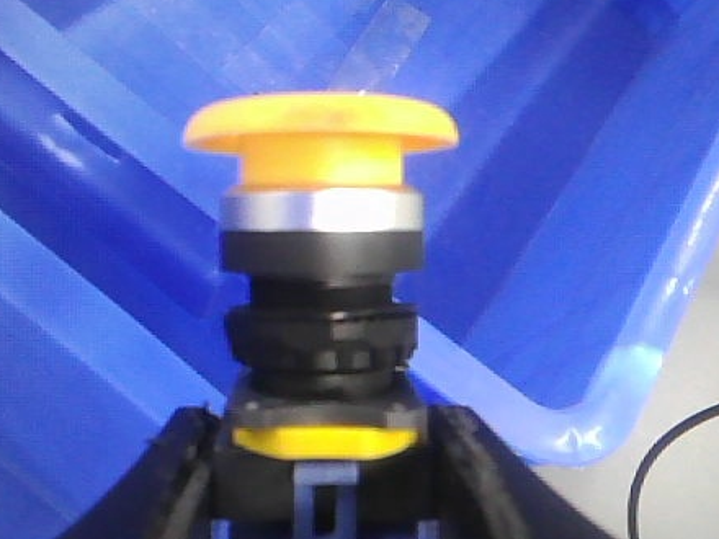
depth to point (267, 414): 10.1 cm
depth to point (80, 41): 40.4 cm
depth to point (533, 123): 48.3 cm
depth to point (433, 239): 42.2 cm
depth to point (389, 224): 10.4 cm
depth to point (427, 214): 42.8 cm
